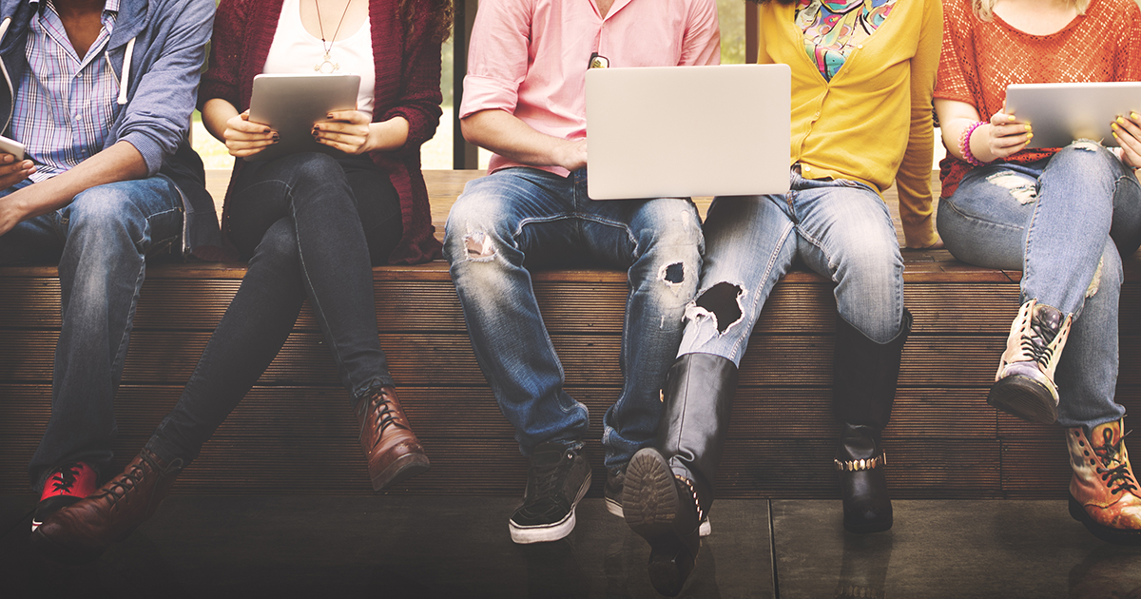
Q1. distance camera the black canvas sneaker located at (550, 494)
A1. Close to 2.156 m.

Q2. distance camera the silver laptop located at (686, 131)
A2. Close to 2.018 m.

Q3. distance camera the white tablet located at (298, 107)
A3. Close to 2.207 m.

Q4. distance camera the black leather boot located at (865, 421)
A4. Close to 2.169 m.

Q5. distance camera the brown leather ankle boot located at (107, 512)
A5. Close to 2.027 m.

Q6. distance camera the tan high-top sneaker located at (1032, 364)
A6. Close to 1.995 m.

